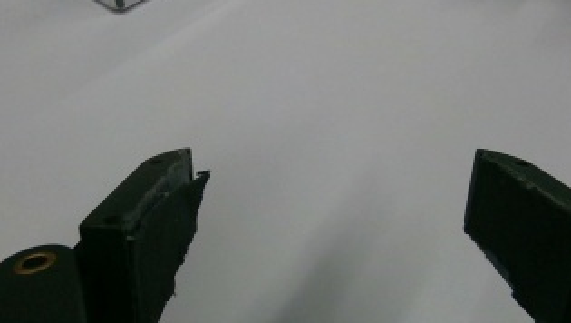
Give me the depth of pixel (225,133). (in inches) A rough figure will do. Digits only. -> 8
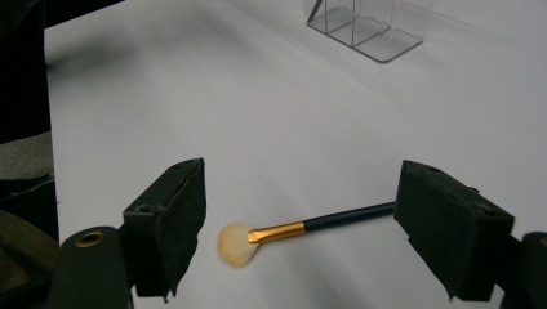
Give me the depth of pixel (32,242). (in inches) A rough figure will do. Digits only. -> 12
